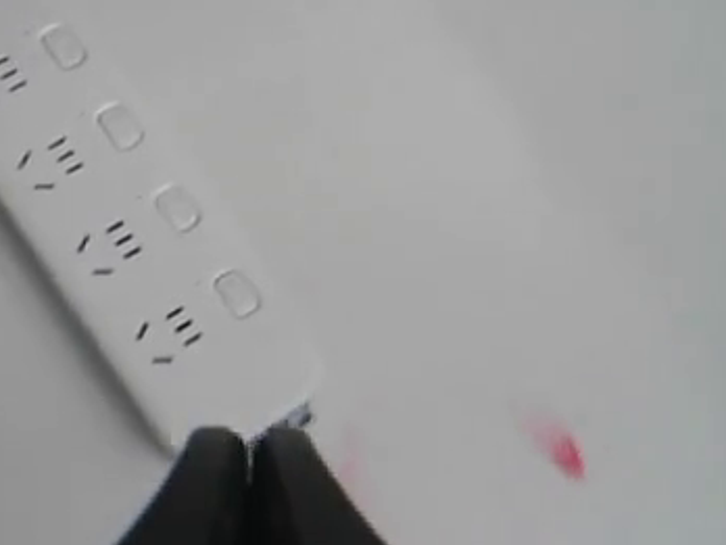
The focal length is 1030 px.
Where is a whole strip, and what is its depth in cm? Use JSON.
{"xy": [90, 176], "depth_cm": 41.2}
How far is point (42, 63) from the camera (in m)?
0.422
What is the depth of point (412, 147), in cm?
46.4
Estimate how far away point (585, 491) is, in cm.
42.8
